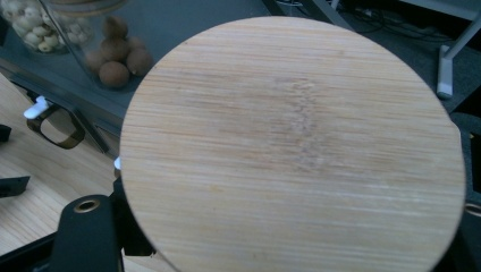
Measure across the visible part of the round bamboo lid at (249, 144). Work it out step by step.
Actual span: about 9.0 cm
Endpoints: (120, 144), (460, 144)
Apparent span = 460 - 120 = 340 px
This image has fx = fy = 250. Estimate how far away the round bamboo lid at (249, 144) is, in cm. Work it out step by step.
Distance from the camera = focal length * actual span / apparent span = 250 * 9.0 / 340 = 6.6 cm
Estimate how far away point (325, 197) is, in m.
0.060
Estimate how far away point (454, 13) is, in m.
1.255
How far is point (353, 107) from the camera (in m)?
0.068
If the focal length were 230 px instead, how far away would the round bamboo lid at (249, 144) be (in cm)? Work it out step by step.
Distance from the camera = focal length * actual span / apparent span = 230 * 9.0 / 340 = 6.1 cm
